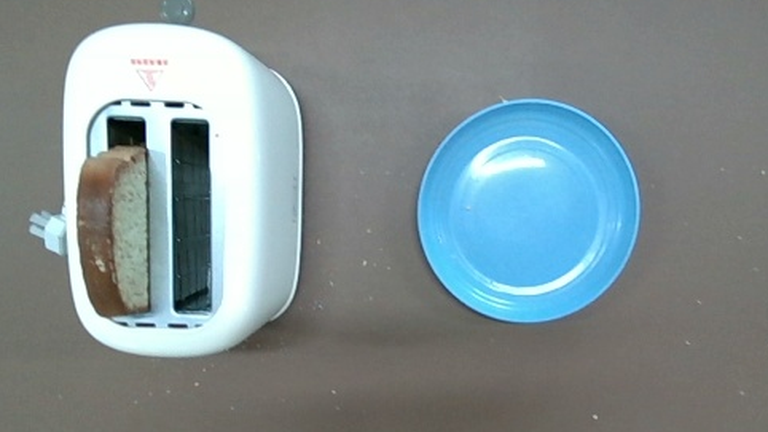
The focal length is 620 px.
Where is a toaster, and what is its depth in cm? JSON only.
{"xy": [254, 169], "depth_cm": 41.3}
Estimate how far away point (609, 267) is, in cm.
56.2
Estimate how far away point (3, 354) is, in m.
0.580
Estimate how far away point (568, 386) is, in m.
0.601
